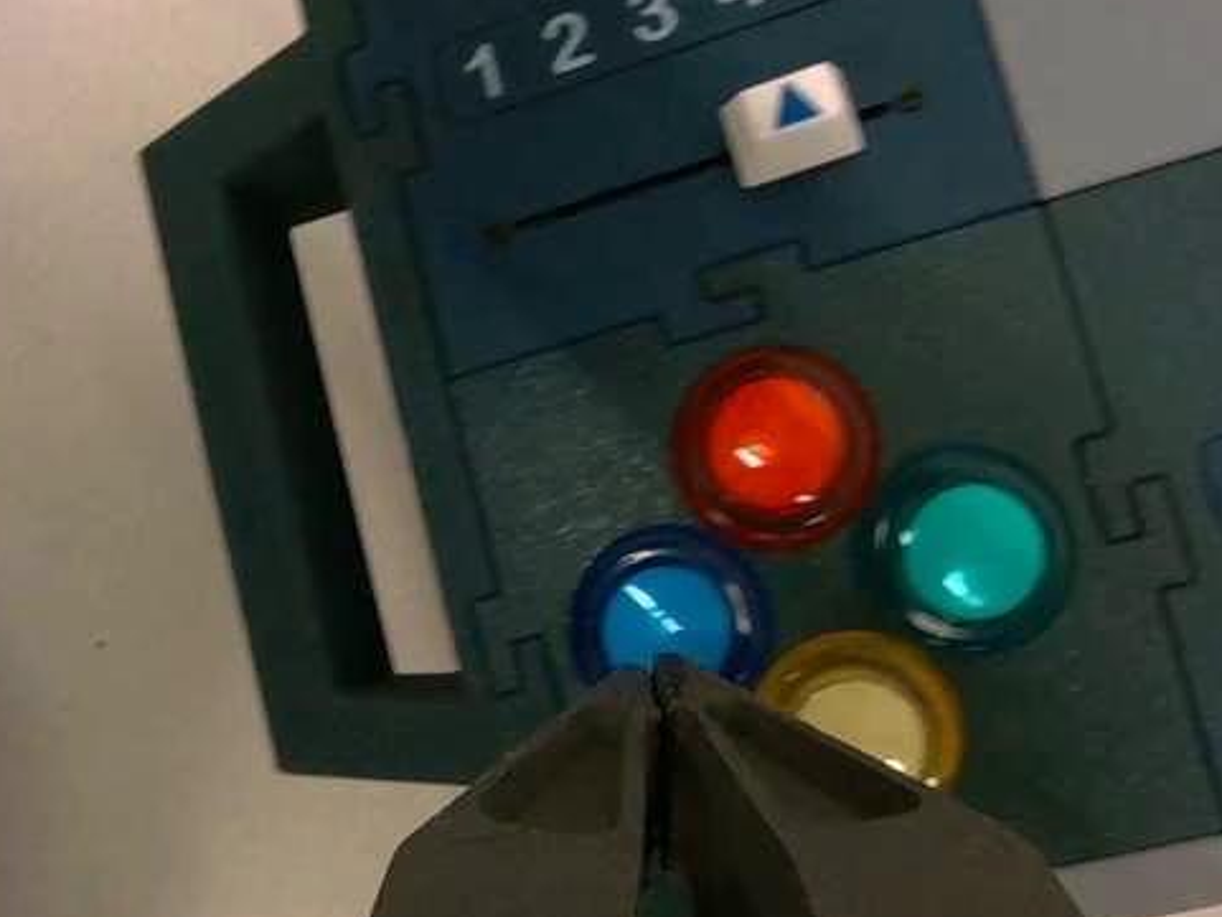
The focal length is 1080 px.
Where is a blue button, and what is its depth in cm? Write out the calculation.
Pixel: (666, 613)
Opposite edges: (572, 603), (760, 603)
Apparent size = 760 - 572 = 188 px
Physical size ≈ 2.9 cm
Distance = focal length · physical size / apparent size = 1080 · 2.9 / 188 = 16.7 cm
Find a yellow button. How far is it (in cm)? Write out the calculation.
Pixel: (867, 707)
Opposite edges: (792, 650), (965, 737)
Apparent size = √((965 - 792)² + (737 - 650)²) = 194 px
Physical size ≈ 2.9 cm
Distance = focal length · physical size / apparent size = 1080 · 2.9 / 194 = 16.1 cm
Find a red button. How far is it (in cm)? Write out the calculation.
Pixel: (778, 445)
Opposite edges: (669, 448), (880, 448)
Apparent size = 880 - 669 = 211 px
Physical size ≈ 3.2 cm
Distance = focal length · physical size / apparent size = 1080 · 3.2 / 211 = 16.4 cm
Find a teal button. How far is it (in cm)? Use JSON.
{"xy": [971, 549], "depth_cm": 15.7}
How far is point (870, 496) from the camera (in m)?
0.167
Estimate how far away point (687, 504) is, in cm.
17.2
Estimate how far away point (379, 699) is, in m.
0.183
